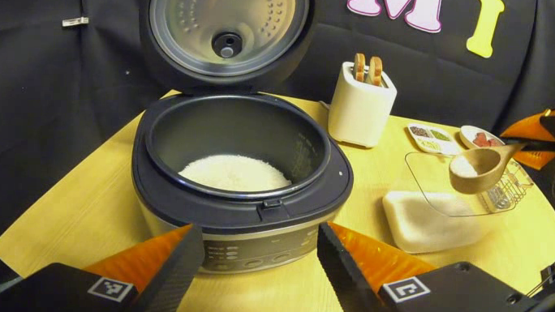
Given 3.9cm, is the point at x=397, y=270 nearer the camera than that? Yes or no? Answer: No
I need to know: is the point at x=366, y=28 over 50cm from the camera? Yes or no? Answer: Yes
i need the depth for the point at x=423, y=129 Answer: Approximately 68.8cm
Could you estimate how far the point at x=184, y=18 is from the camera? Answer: Approximately 26.1cm
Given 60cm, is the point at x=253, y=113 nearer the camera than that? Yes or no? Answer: Yes
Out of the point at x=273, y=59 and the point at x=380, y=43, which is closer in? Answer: The point at x=273, y=59
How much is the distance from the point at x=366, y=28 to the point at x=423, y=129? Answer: Approximately 38.7cm
